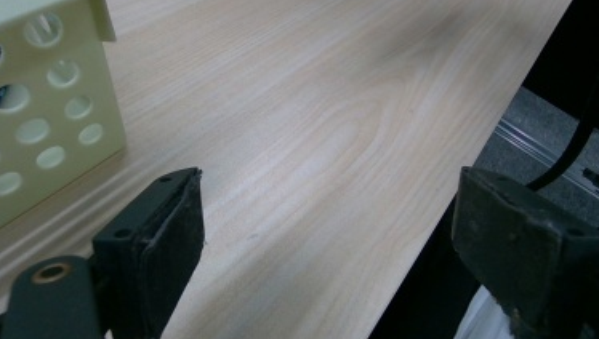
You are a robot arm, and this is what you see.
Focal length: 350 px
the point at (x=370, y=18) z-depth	24.6 centimeters
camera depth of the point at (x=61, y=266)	6.3 centimeters
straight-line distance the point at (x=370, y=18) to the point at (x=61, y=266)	24.2 centimeters
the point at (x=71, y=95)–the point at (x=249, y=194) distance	7.5 centimeters
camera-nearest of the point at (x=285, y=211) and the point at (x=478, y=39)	The point at (x=285, y=211)
